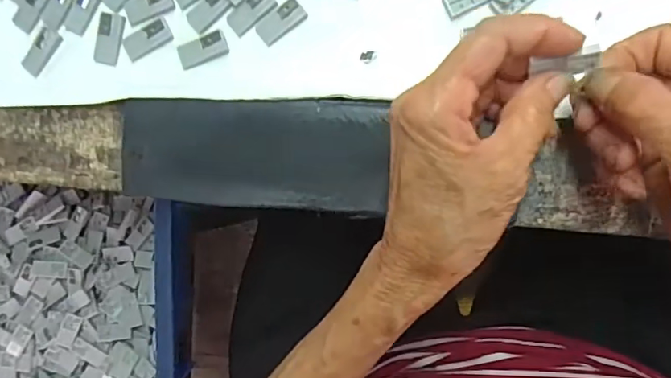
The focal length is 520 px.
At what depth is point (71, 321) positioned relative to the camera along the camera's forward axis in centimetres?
44.6

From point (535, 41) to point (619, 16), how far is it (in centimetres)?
9.3

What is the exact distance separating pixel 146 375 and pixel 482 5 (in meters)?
0.39

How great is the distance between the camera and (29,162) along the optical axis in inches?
12.31

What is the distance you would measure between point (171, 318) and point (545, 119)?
32.1 centimetres

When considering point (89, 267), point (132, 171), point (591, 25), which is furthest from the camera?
point (89, 267)

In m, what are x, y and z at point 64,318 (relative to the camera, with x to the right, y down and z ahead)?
(-0.231, 0.111, 0.447)

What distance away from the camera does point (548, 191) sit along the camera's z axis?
27.2 centimetres

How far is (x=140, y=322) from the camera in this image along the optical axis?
0.45 metres

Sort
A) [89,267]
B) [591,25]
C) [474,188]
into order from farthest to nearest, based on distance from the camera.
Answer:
[89,267]
[591,25]
[474,188]

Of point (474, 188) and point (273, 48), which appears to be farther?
point (273, 48)

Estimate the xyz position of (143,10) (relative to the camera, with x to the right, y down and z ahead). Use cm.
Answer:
(-10.9, -10.1, 29.8)

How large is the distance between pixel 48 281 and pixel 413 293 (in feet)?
1.20

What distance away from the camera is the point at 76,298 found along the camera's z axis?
1.466 ft

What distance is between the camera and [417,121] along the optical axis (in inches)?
7.74

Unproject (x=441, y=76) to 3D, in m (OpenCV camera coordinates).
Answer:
(0.040, -0.043, 0.197)

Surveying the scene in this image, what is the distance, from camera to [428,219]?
0.20 m

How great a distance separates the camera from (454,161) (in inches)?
7.87

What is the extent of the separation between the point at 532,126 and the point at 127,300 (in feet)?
1.21

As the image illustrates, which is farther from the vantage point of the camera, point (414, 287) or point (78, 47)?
point (78, 47)

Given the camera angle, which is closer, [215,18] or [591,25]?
[591,25]

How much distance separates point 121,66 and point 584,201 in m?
0.26

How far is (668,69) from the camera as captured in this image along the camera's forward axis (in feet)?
0.72
